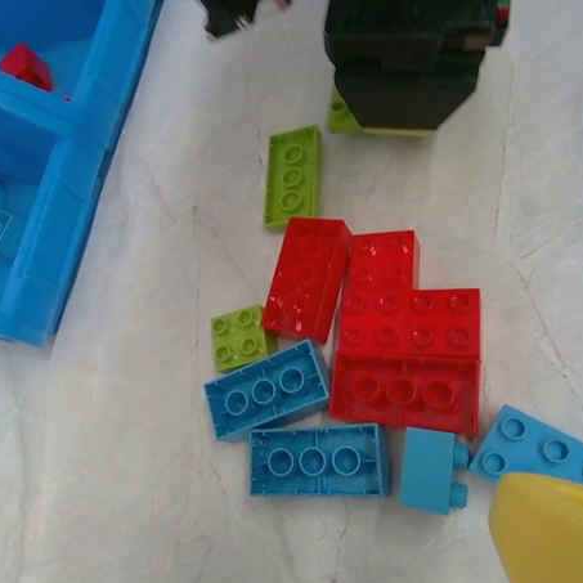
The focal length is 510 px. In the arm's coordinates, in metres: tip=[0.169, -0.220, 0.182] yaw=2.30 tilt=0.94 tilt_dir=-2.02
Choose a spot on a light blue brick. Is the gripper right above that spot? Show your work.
Light blue brick: pixel (435, 453)
Spot straight below the gripper: (407, 508)
Offset right in the picture ≈ 0.019 m
Offset up in the picture ≈ 0.020 m
Picture right, in the arm's axes = (cos(yaw), sin(yaw)) = (cos(2.30), sin(2.30)) = (-0.666, 0.746)
Picture up, in the arm's axes = (-sin(yaw), cos(yaw)) = (-0.746, -0.666)
Move = offset right · picture right + offset up · picture up = 0.019 · (-0.666, 0.746) + 0.020 · (-0.746, -0.666) = (-0.028, 0.001) m
Target = tip + move = (0.169, -0.220) + (-0.028, 0.001) = (0.141, -0.219) m
Length of the move = √((-0.028)² + 0.001²) = 0.028 m
Lined up (within 0.02 m)? 0.028 ≥ 0.02, so no
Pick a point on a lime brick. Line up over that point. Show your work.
Lime brick: pixel (243, 341)
Spot straight below the gripper: (407, 508)
Offset right in the picture ≈ -0.069 m
Offset up in the picture ≈ 0.083 m
Picture right, in the arm's axes = (cos(yaw), sin(yaw)) = (cos(2.30), sin(2.30)) = (-0.666, 0.746)
Picture up, in the arm's axes = (-sin(yaw), cos(yaw)) = (-0.746, -0.666)
Move = offset right · picture right + offset up · picture up = -0.069 · (-0.666, 0.746) + 0.083 · (-0.746, -0.666) = (-0.016, -0.107) m
Target = tip + move = (0.169, -0.220) + (-0.016, -0.107) = (0.153, -0.327) m
Length of the move = √((-0.016)² + (-0.107)²) = 0.108 m
Already lined up (within 0.02 m)? 0.108 ≥ 0.02, so no
